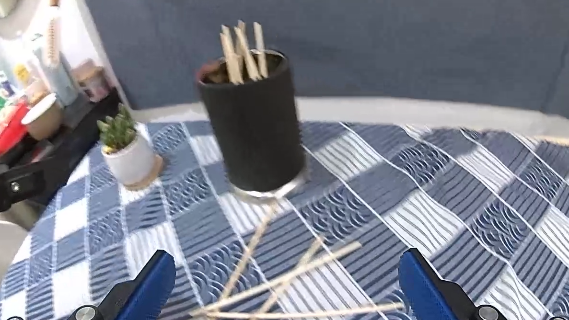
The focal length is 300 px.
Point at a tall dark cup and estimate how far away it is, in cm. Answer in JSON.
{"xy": [253, 116], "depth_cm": 29.9}
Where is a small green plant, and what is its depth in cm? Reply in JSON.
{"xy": [117, 131], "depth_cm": 39.3}
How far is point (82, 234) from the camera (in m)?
0.381
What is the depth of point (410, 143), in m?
0.410
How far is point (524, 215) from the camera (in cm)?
28.0
